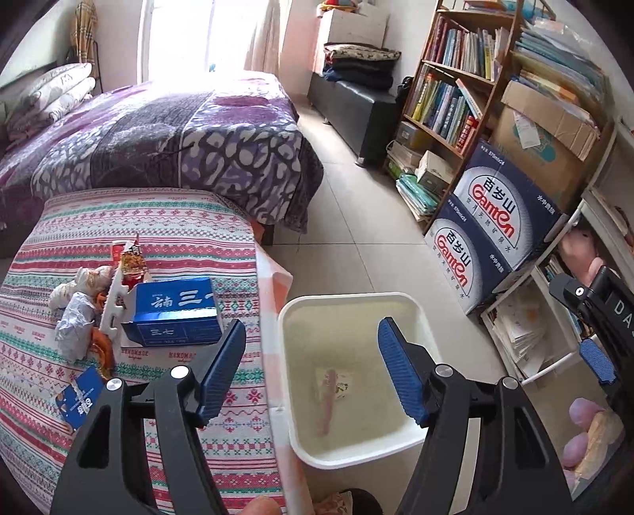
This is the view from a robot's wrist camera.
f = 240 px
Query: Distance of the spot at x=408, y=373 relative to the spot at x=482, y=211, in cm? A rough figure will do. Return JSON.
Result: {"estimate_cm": 76}
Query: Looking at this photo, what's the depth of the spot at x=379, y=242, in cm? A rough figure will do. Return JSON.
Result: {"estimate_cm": 84}
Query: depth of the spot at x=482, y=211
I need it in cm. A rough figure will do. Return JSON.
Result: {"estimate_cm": 62}
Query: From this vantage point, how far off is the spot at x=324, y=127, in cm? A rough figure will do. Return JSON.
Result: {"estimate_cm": 157}
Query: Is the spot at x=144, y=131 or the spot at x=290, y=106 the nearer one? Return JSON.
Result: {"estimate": "spot at x=144, y=131"}
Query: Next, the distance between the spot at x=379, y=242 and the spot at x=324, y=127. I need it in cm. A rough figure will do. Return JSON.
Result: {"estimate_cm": 117}
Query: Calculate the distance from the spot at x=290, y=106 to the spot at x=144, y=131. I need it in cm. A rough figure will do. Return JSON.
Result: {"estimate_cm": 49}
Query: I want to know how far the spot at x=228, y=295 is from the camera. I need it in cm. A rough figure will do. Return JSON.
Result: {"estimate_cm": 30}
